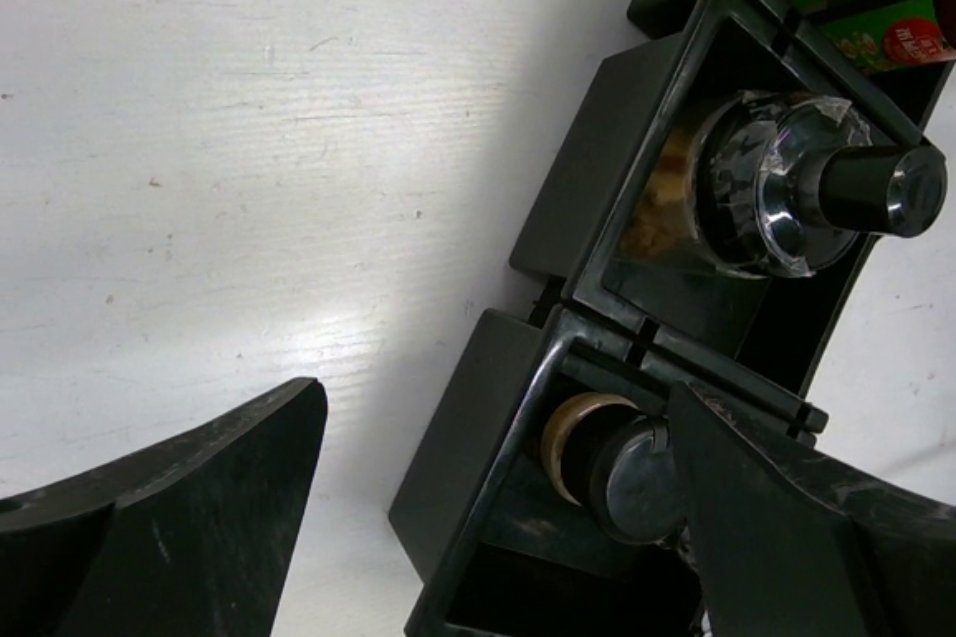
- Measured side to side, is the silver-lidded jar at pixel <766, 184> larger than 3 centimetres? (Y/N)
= Y
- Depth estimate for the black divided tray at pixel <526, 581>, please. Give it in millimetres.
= 280
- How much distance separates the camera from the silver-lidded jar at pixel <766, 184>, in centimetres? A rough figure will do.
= 19
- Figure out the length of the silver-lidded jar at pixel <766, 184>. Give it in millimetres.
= 89
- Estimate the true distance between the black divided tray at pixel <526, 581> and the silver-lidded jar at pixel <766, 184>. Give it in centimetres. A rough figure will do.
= 19
